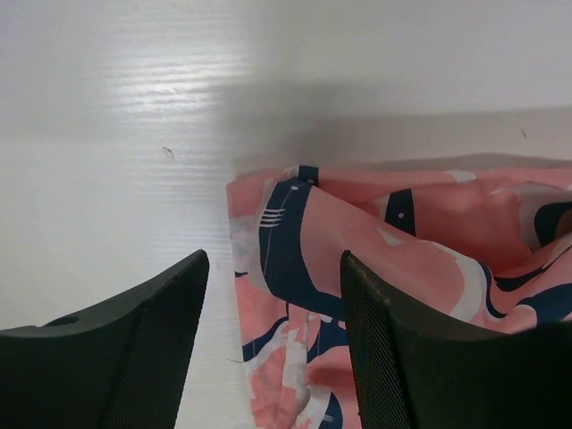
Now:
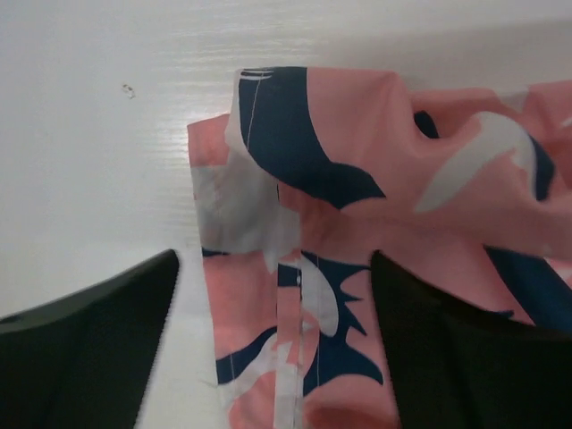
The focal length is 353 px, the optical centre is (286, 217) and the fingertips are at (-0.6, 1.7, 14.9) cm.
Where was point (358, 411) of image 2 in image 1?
[345, 369]
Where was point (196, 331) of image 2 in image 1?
[226, 328]
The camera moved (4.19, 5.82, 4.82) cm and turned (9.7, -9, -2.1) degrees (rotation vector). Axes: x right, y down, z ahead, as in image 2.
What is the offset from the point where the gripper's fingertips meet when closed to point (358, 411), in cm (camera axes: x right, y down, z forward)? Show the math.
In image 1: (345, 369)
Lens distortion: small
Without the rotation = (345, 369) rotated by (-9.7, 9, 2.1) degrees = (405, 458)
Shift in x = 405 - 358 = 47 px
Pixels from centre = 405 - 286 = 119 px
Depth = (focal length * move right - pixels from centre * move ahead) / shift = (353 * 4.19 - 119 * 4.82) / 47 = (1479.07 - 573.58) / 47 = 905.49 / 47 = 19.3 cm
Right of the camera = (x - centre x) * depth / focal length = (358 - 286) * 19.3 / 353 = 3.9 cm
Down from the camera = (y - centre y) * depth / focal length = (411 - 217) * 19.3 / 353 = 10.6 cm
From the fingertips = (right, down, depth) - fingertips = (3.9, 10.6, 19.3) - (-0.6, 1.7, 14.9) = (4.5, 8.9, 4.4) cm
Between the fingers? no
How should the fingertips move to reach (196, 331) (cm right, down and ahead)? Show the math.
In image 1: (226, 328)
Lens distortion: small
Without the rotation = (226, 328) rotated by (-9.7, 9, 2.1) degrees = (275, 394)
Shift in x = 275 - 196 = 79 px
Pixels from centre = 275 - 286 = -11 px
Depth = (focal length * move right - pixels from centre * move ahead) / shift = (353 * 4.19 - (-11) * 4.82) / 79 = (1479.07 - (-53.02)) / 79 = 1532.09 / 79 = 19.4 cm
Right of the camera = (x - centre x) * depth / focal length = (196 - 286) * 19.4 / 353 = -4.9 cm
Down from the camera = (y - centre y) * depth / focal length = (331 - 217) * 19.4 / 353 = 6.3 cm
From the fingertips = (right, down, depth) - fingertips = (-4.9, 6.3, 19.4) - (-0.6, 1.7, 14.9) = (-4.3, 4.6, 4.5) cm
Between the fingers? no
